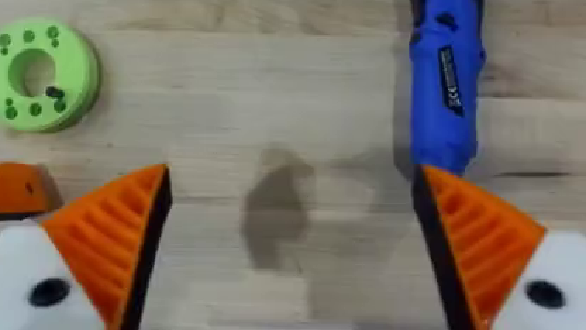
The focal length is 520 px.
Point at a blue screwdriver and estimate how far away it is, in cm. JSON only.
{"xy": [445, 31], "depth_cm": 36.7}
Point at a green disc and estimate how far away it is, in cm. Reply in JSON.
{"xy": [38, 74], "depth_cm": 41.4}
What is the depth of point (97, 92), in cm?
41.3
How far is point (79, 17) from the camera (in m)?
0.419
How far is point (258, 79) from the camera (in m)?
0.410
